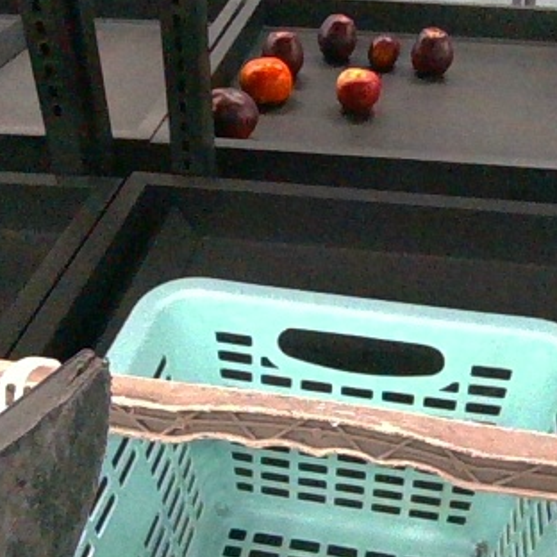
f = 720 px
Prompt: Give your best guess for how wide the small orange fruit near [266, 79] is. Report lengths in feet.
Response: It measures about 0.3 feet.

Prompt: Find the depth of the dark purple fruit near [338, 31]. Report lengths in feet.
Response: Looks like 4.5 feet.

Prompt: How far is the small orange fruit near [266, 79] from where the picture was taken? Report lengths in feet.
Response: That's 3.9 feet.

